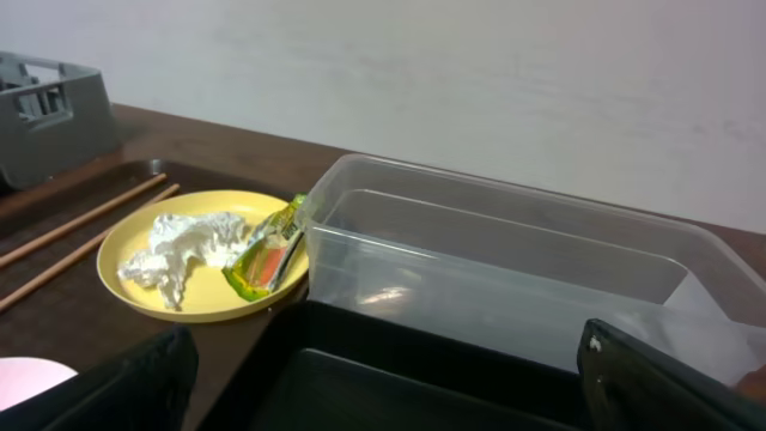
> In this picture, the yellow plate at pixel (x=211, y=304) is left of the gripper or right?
Left.
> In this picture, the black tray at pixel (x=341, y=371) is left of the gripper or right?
Left.
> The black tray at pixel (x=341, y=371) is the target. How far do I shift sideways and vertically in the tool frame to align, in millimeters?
Move the gripper 28 mm left and 144 mm down.
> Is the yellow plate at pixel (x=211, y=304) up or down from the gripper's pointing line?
It's down.
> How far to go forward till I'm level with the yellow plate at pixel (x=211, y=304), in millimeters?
The yellow plate at pixel (x=211, y=304): 179 mm.
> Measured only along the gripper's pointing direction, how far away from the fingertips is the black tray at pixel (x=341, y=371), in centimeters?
About 13.1 cm.
